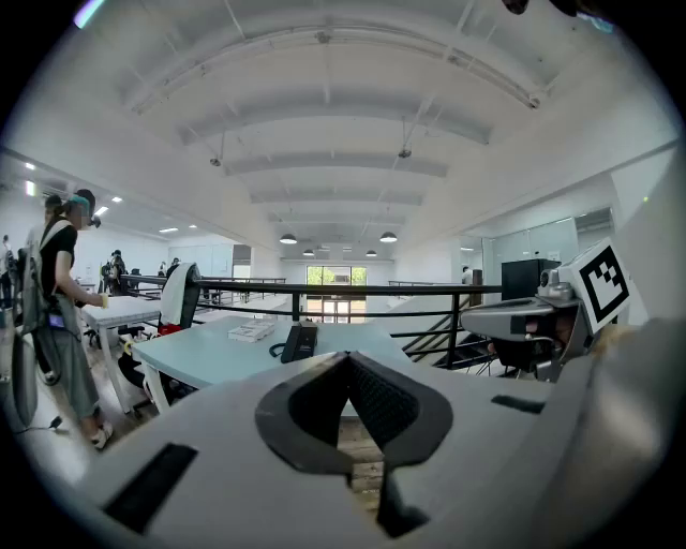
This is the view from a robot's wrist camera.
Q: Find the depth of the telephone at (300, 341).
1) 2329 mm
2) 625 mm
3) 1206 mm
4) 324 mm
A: 2)
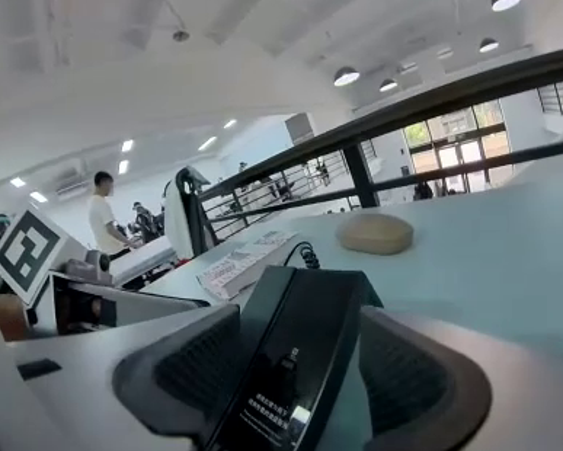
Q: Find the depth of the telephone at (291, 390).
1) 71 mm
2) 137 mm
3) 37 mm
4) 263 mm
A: 2)
